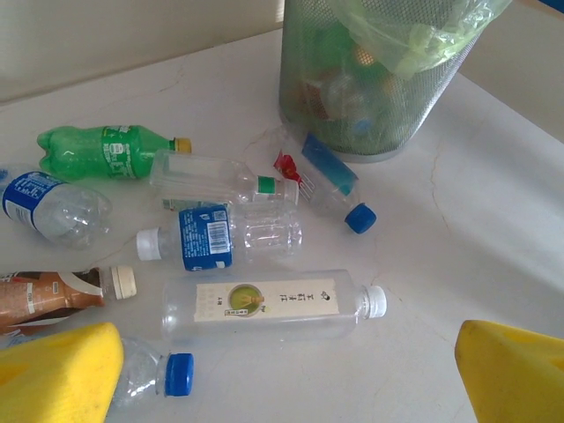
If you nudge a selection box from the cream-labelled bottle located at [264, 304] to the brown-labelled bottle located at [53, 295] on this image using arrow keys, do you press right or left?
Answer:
left
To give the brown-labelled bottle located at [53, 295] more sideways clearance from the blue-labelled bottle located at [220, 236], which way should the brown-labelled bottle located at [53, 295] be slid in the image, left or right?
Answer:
left
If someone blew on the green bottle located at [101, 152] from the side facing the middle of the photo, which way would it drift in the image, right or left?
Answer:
left
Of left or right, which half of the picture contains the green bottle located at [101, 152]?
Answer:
left
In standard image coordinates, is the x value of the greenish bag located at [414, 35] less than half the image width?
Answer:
no
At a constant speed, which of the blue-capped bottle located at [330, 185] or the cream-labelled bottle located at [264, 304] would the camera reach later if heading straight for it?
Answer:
the blue-capped bottle
